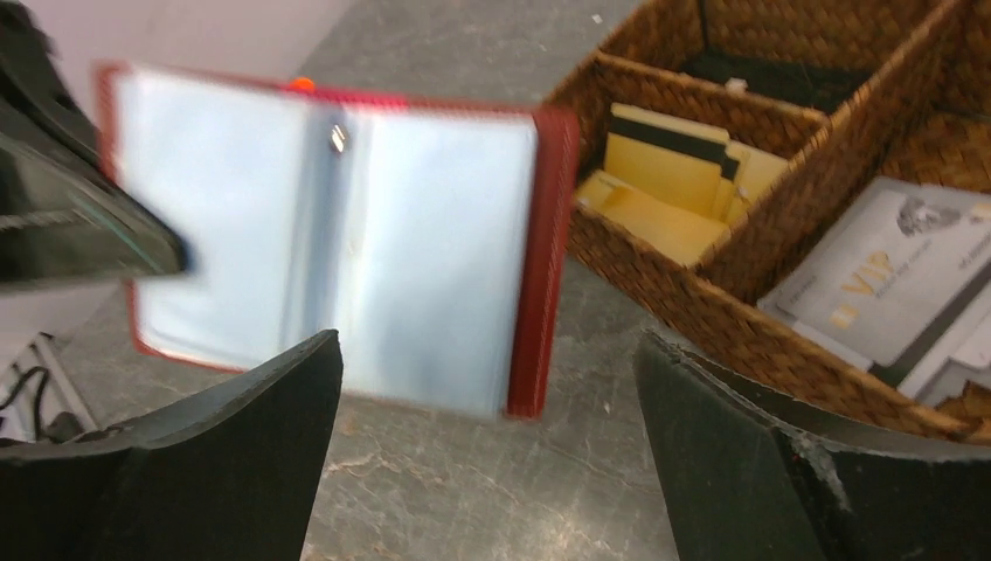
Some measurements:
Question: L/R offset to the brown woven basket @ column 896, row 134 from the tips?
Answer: My estimate is 21.4 centimetres right.

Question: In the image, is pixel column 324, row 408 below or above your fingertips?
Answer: In the image, pixel column 324, row 408 is below the fingertips.

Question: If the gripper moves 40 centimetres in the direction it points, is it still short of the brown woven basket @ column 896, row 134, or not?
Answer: no

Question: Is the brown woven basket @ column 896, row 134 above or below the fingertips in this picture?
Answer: The brown woven basket @ column 896, row 134 appears above the fingertips in the picture.

